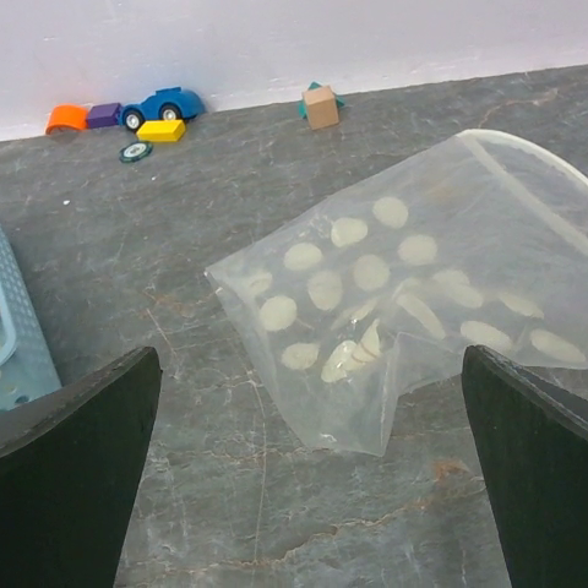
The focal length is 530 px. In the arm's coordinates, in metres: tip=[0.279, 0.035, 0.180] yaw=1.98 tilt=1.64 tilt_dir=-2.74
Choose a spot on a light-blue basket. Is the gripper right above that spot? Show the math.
Light-blue basket: at (14, 379)
Where the gripper would land: (377, 550)
Error right in the picture ≈ -0.212 m
Error up in the picture ≈ 0.095 m
Picture right, in the arm's axes = (cos(yaw), sin(yaw)) = (cos(1.98), sin(1.98)) = (-0.398, 0.917)
Picture up, in the arm's axes = (-sin(yaw), cos(yaw)) = (-0.917, -0.398)
Move = error right × picture right + error up × picture up = -0.212 × (-0.398, 0.917) + 0.095 × (-0.917, -0.398) = (-0.003, -0.232) m
New position = tip + move = (0.279, 0.035) + (-0.003, -0.232) = (0.276, -0.197) m
Distance to move = √((-0.003)² + (-0.232)²) = 0.232 m
Lined up (within 0.02 m)? 0.232 ≥ 0.02, so no
